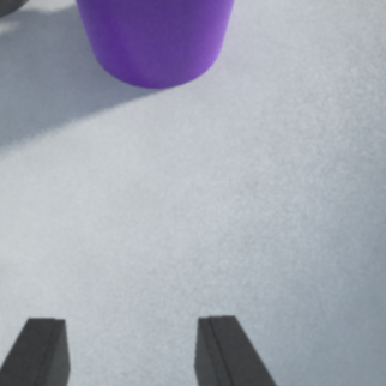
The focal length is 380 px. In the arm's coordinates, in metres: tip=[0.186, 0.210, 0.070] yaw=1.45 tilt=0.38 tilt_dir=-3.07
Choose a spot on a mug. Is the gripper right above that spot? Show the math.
Mug: at (155, 14)
Where the gripper would land: (146, 299)
Gap right in the picture: about 0.008 m
Gap up in the picture: about 0.119 m
Picture right, in the arm's axes = (cos(yaw), sin(yaw)) = (cos(1.45), sin(1.45)) = (0.121, 0.993)
Picture up, in the arm's axes = (-sin(yaw), cos(yaw)) = (-0.993, 0.121)
Move = gap right * picture right + gap up * picture up = 0.008 * (0.121, 0.993) + 0.119 * (-0.993, 0.121) = (-0.117, 0.022) m
New position = tip + move = (0.186, 0.210) + (-0.117, 0.022) = (0.069, 0.232) m
Distance to move = sqrt((-0.117)^2 + 0.022^2) = 0.119 m
Lined up (within 0.02 m)? 0.119 >= 0.02, so no
